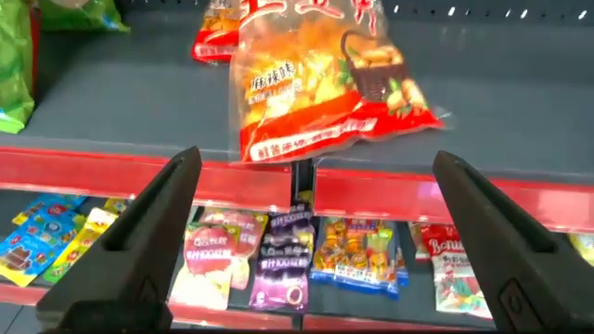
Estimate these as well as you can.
Which is farther away in this picture, the spot at pixel (527, 19) or the spot at pixel (214, 126)?
spot at pixel (527, 19)

At what distance from the camera does the spot at pixel (402, 287) appear? [cm] No need to be exact. Number only.
53

Out of the spot at pixel (509, 15) and the spot at pixel (385, 46), which is closer in?
spot at pixel (385, 46)

The spot at pixel (121, 53) is how far from the camera? [cm] No need to be exact. Number only.
37

